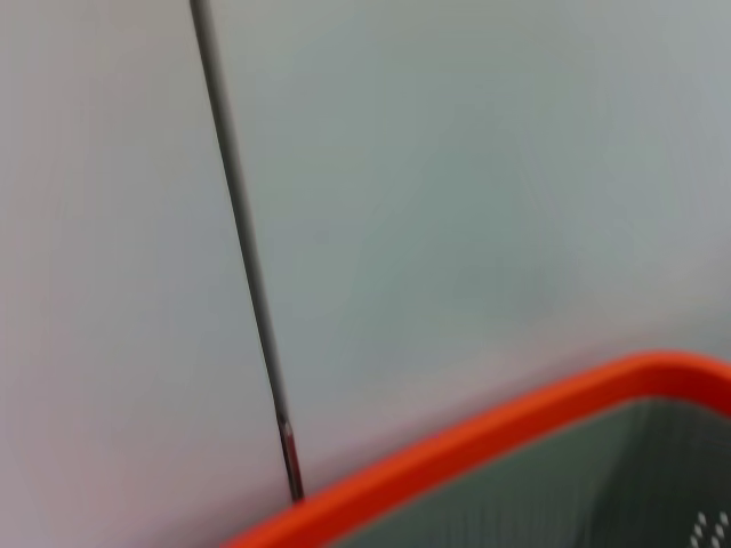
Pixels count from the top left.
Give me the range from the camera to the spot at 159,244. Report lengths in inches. 9.5 in
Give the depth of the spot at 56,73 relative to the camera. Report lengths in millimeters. 204 mm
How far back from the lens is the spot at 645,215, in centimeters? 34.5 cm
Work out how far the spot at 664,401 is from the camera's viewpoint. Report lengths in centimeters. 35.9 cm
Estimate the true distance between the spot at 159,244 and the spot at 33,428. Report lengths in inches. 3.2 in
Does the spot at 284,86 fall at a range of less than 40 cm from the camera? yes
